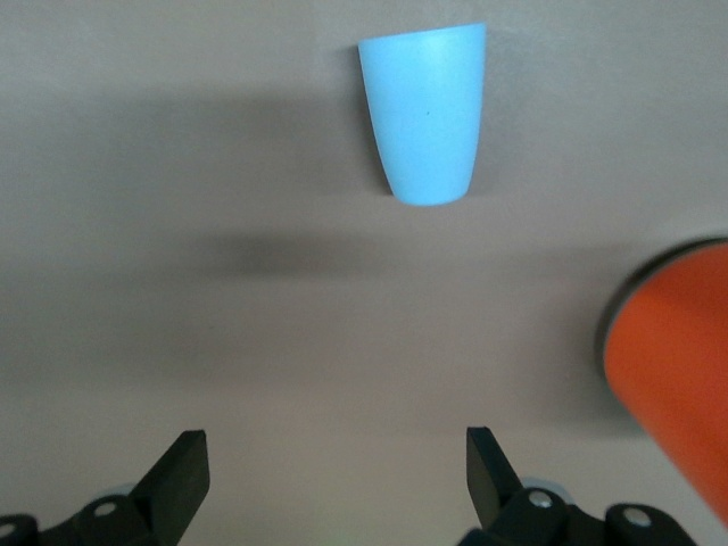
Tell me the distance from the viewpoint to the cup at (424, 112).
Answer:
24.7 cm
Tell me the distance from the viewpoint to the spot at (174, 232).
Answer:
35.3 cm
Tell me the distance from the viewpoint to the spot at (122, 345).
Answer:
39.8 cm
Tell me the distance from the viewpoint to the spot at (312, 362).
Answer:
40.5 cm
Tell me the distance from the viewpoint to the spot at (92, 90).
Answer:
30.9 cm
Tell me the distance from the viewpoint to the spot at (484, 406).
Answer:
42.5 cm
